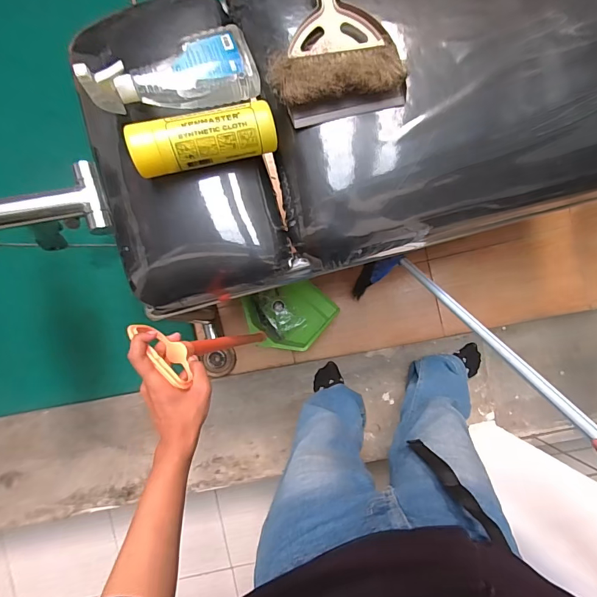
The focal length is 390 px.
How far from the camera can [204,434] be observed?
44.42 inches

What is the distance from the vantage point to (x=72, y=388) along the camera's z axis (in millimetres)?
1511

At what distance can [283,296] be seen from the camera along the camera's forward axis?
1205mm

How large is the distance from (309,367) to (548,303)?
2.615 ft

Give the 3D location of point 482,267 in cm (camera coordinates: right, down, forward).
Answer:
(58.8, -9.6, 120.2)

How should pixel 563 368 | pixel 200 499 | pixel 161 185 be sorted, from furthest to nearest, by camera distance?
pixel 200 499 → pixel 563 368 → pixel 161 185

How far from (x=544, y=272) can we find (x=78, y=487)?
1.578 m

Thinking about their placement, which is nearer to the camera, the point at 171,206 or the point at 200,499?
the point at 171,206

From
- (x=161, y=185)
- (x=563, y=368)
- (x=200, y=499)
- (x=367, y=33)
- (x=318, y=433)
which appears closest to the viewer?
(x=367, y=33)

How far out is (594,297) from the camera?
119.0 centimetres

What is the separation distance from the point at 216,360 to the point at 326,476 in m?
0.793

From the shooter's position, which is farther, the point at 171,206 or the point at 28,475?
the point at 28,475

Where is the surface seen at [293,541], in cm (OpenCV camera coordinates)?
(-0.4, 26.4, 40.2)

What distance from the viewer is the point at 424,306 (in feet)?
4.047

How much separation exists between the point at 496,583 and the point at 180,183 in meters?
0.631

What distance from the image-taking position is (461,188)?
59.5 centimetres

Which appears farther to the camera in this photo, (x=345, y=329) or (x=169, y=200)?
(x=345, y=329)

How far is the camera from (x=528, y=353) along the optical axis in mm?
1157

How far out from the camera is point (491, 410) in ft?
3.678

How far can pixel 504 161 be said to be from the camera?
0.590 meters

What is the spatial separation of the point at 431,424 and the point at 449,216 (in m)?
0.366

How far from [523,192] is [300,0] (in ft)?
1.391

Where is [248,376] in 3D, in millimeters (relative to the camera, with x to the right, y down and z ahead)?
(-144, 237, 1164)
